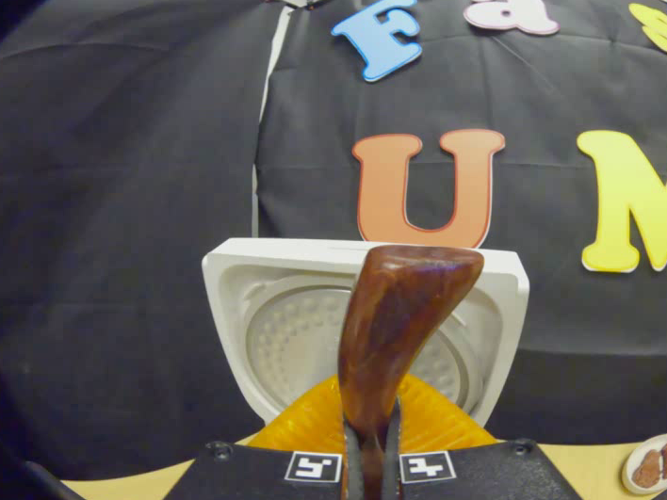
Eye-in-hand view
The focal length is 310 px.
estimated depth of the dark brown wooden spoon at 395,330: 7.3 cm
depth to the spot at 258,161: 68.3 cm
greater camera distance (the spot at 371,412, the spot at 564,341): the spot at 564,341
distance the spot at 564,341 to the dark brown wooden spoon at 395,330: 52.6 cm
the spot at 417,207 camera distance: 53.9 cm
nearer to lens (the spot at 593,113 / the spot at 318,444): the spot at 318,444
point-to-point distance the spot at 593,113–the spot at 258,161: 74.4 cm
